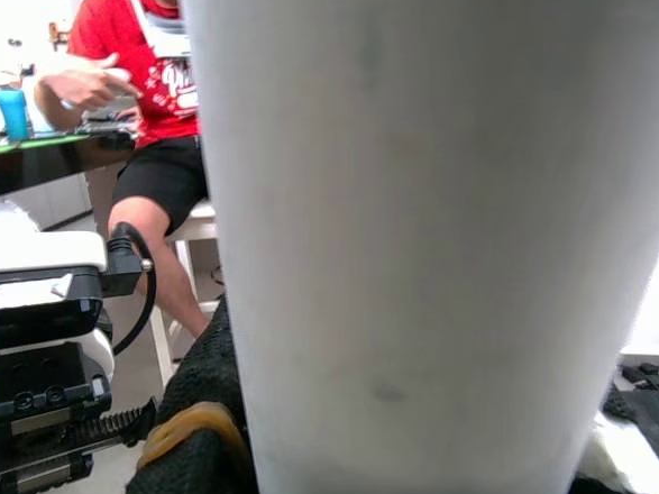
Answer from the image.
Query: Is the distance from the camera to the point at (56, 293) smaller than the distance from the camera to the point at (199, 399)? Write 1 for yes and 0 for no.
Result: 0
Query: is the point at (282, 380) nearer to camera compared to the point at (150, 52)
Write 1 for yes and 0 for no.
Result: 1
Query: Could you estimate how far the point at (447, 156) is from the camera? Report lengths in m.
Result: 0.047 m, roughly.
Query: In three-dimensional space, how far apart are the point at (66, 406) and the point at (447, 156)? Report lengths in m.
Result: Estimated: 0.197 m.
